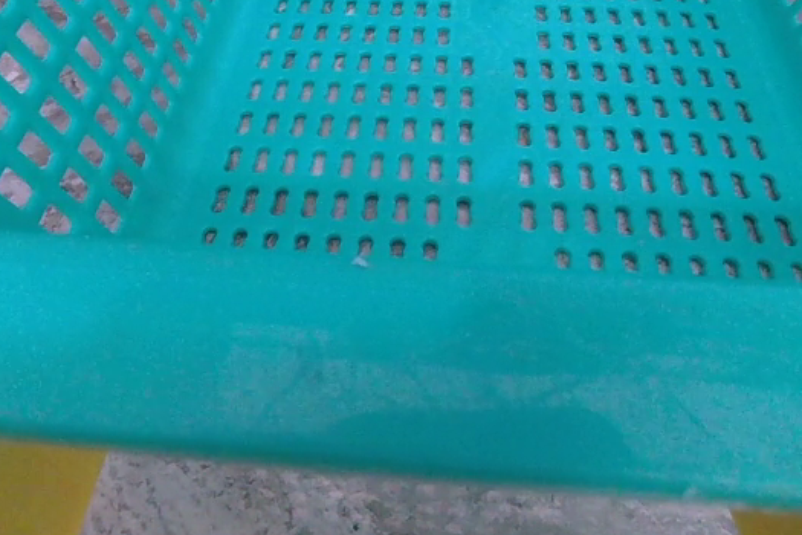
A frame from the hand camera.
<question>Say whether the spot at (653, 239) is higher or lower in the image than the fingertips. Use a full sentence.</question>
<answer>The spot at (653, 239) is higher in the image.</answer>
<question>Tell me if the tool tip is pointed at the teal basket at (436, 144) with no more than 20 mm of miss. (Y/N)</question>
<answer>Y</answer>
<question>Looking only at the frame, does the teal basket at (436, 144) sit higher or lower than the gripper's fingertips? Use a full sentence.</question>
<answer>In the frame, the teal basket at (436, 144) appears higher than the gripper's fingertips.</answer>
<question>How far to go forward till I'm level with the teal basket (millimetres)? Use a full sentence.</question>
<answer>Measured along the approach axis, the fingertips are short of the teal basket by 110 mm.</answer>
